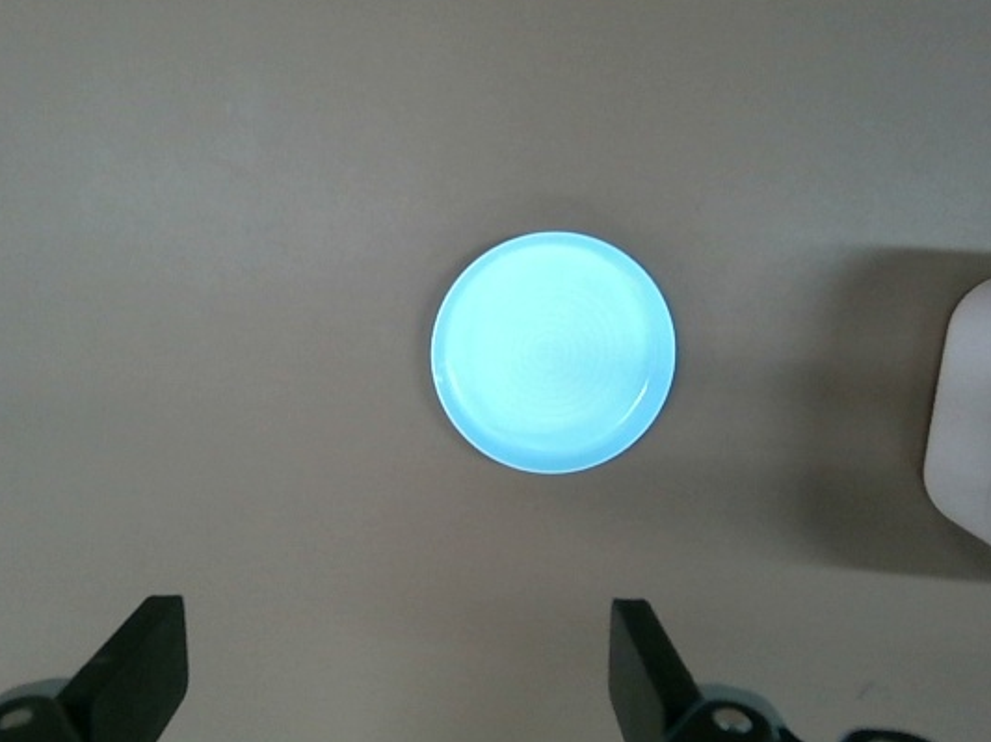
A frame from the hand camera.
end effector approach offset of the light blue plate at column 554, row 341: 40.4 cm
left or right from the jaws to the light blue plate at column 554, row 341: right
